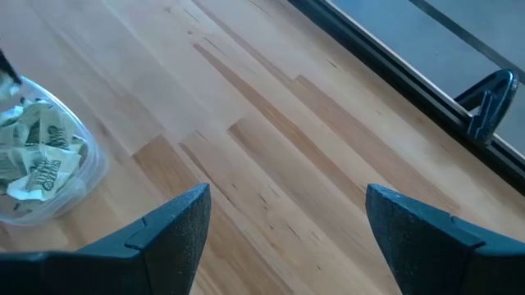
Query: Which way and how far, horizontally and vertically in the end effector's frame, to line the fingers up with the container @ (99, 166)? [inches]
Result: It's 7.2 inches left and 2.2 inches down in the gripper's frame.
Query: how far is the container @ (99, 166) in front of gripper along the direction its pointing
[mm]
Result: Roughly 149 millimeters.
